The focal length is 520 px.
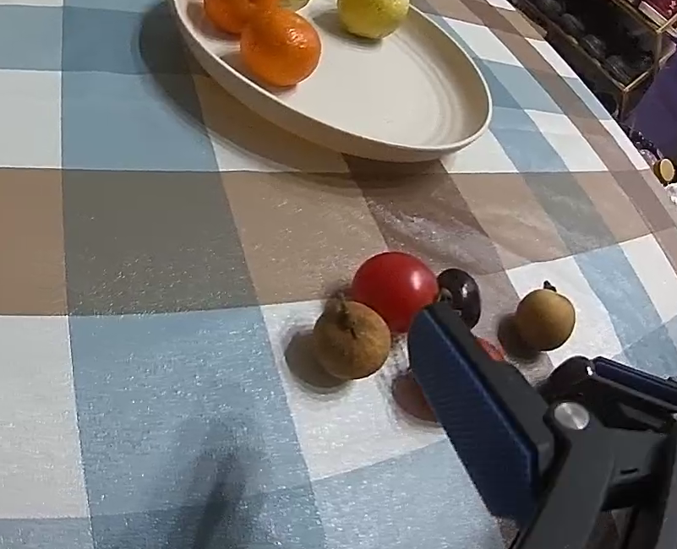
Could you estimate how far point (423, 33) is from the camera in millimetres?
338

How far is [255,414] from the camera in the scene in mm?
160

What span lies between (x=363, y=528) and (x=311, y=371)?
0.190ft

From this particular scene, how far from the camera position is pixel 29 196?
162 mm

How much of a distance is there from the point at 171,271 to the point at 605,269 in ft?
0.845

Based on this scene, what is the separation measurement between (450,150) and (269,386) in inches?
5.60

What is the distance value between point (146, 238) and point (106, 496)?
93 mm

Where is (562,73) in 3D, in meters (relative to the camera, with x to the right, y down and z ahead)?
(0.246, -0.187, 0.481)

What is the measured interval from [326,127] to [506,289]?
0.117 meters

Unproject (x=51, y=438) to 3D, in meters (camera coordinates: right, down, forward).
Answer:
(-0.076, 0.051, 0.126)

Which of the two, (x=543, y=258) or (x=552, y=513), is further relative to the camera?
(x=543, y=258)

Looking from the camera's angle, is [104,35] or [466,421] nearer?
[466,421]

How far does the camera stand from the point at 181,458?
142 millimetres

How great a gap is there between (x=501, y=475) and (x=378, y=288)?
4.03 inches

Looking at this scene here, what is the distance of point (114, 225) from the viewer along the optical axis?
0.570 feet

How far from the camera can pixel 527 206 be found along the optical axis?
29.6 cm

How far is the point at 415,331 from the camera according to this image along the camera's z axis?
0.402ft

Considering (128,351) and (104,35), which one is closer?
(128,351)

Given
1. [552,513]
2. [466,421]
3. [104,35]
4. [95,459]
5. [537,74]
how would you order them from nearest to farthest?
[552,513]
[466,421]
[95,459]
[104,35]
[537,74]

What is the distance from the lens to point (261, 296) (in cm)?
18.6

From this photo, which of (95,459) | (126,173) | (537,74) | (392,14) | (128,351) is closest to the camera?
(95,459)

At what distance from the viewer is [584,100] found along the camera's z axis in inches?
18.21

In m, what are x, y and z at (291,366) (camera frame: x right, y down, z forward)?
(-0.015, 0.031, 0.175)
